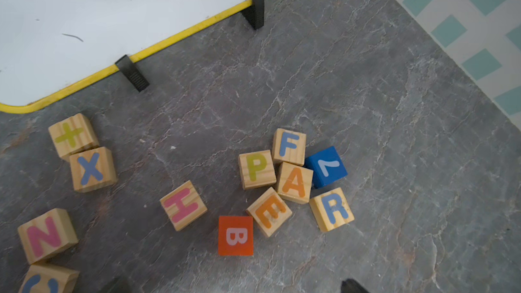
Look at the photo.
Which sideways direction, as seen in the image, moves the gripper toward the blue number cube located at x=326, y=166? right
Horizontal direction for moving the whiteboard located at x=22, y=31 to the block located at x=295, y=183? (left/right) right
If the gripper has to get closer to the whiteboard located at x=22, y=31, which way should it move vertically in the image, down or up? up
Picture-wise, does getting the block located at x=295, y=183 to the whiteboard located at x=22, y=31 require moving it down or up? up
